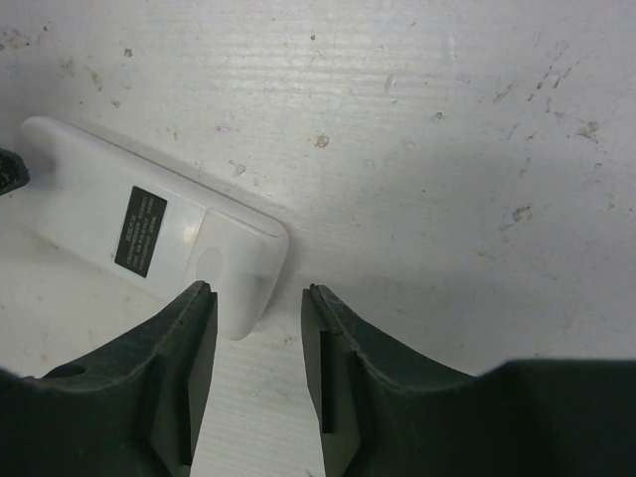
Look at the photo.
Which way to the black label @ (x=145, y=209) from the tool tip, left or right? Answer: Left.
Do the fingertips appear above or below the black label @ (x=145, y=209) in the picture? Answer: Below.
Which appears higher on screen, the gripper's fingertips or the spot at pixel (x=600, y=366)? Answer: The gripper's fingertips.
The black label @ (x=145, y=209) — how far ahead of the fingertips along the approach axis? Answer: 0.044 metres.
